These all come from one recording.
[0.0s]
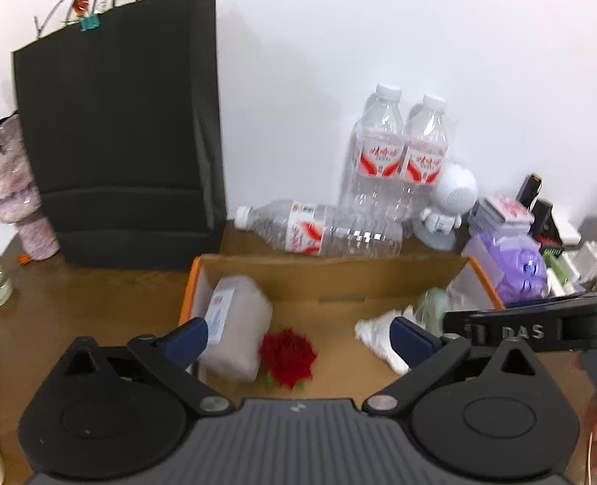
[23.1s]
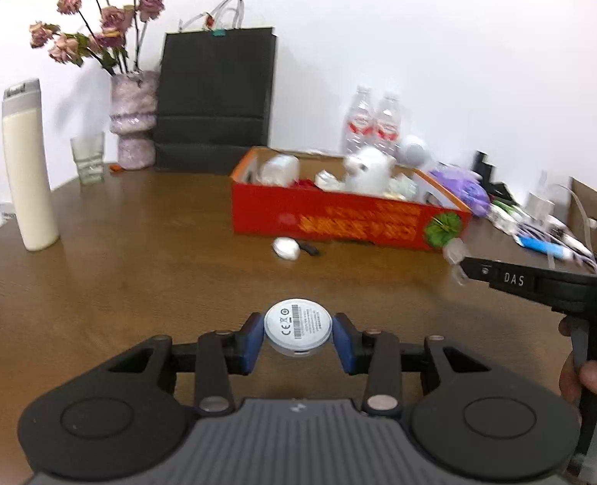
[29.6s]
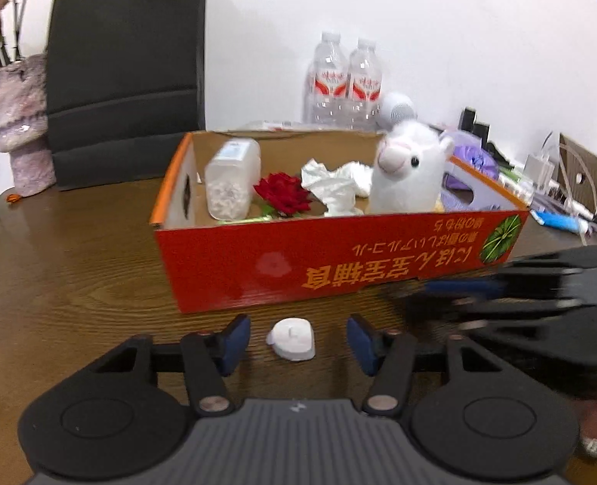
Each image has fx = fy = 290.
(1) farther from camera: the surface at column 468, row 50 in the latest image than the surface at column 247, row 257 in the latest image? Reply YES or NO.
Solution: YES
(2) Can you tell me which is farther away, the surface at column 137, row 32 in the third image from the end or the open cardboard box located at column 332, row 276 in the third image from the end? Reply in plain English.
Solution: As for the surface at column 137, row 32 in the third image from the end and the open cardboard box located at column 332, row 276 in the third image from the end, the farther away is the open cardboard box located at column 332, row 276 in the third image from the end.
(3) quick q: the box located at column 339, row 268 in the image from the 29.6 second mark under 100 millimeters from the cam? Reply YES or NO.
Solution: NO
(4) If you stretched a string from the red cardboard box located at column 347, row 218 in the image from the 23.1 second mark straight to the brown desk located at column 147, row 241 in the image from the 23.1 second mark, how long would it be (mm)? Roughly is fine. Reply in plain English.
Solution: In the real scene, the red cardboard box located at column 347, row 218 in the image from the 23.1 second mark and the brown desk located at column 147, row 241 in the image from the 23.1 second mark are separated by 252 millimeters, point to point.
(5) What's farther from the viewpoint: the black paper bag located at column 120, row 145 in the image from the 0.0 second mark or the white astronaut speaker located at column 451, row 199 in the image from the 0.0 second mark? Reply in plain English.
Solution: Looking at the black paper bag located at column 120, row 145 in the image from the 0.0 second mark and the white astronaut speaker located at column 451, row 199 in the image from the 0.0 second mark, the one further back is the white astronaut speaker.
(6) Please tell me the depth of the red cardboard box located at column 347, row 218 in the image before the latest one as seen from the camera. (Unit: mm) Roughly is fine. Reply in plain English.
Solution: The distance from the camera to the red cardboard box located at column 347, row 218 in the image before the latest one is 350 millimeters.
